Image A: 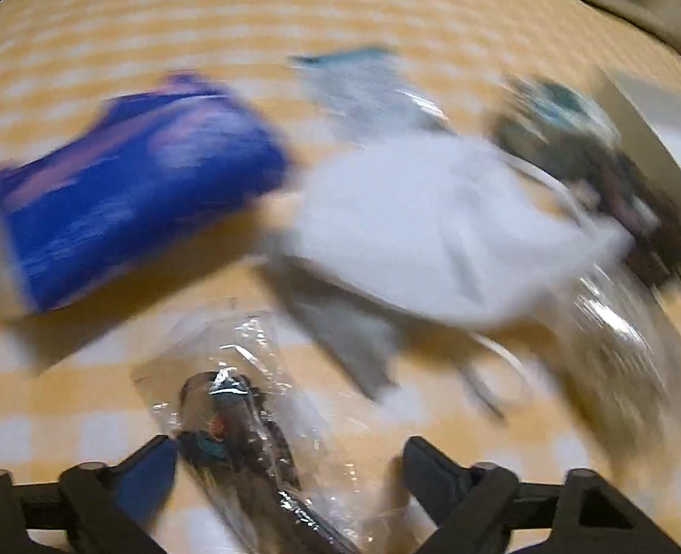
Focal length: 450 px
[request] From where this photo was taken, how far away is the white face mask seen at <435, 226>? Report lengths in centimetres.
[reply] 20.2
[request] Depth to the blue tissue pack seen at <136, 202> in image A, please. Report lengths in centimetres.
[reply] 15.4
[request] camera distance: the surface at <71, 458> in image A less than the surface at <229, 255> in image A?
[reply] Yep
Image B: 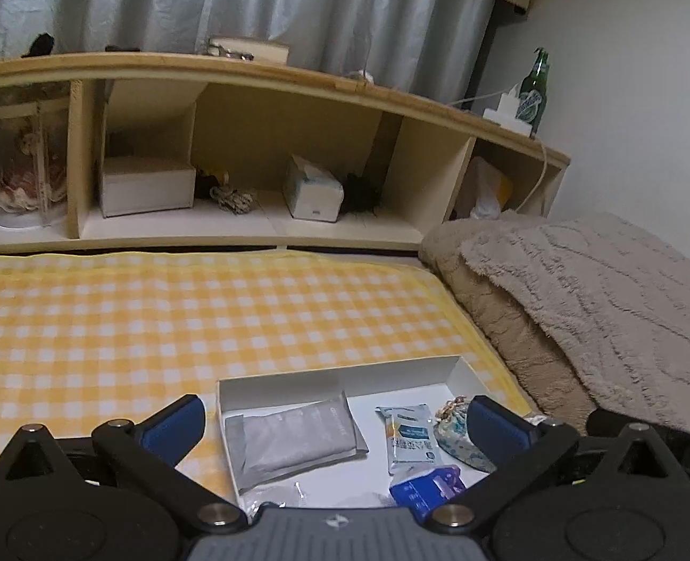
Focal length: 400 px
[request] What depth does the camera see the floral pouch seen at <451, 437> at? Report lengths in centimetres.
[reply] 41.9
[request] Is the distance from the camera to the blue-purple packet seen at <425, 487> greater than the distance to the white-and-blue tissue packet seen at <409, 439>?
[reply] Nope
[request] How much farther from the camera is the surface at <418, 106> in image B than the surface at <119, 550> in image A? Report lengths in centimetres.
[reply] 58.5
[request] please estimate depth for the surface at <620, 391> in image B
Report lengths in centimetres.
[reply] 44.9
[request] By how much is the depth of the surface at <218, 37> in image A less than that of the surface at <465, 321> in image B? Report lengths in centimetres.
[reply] 37.6
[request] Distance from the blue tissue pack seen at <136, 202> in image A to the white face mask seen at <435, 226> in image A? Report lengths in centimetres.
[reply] 12.8
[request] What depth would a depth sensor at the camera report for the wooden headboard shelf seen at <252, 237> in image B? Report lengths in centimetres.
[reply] 67.3
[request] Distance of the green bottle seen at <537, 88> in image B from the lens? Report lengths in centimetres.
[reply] 88.1
